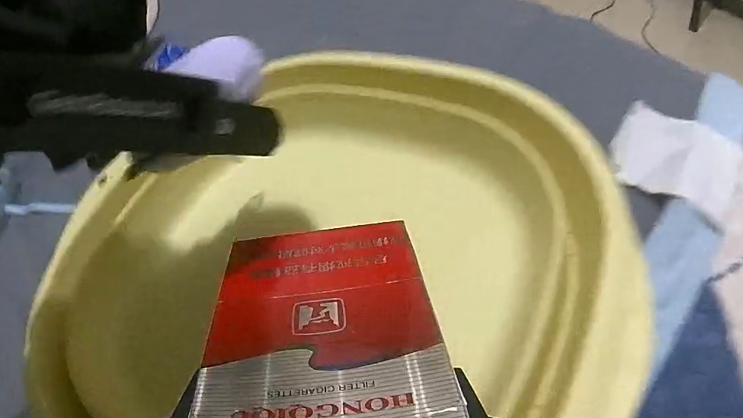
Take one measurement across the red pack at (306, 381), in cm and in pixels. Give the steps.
Real size ~ 5.6 cm
Opposite edges: (195, 395), (450, 364)
Size in pixels = sqrt((450 - 195)**2 + (395 - 364)**2) = 257 px
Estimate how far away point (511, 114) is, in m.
0.187
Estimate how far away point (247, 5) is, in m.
0.439
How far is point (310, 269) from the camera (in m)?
0.137
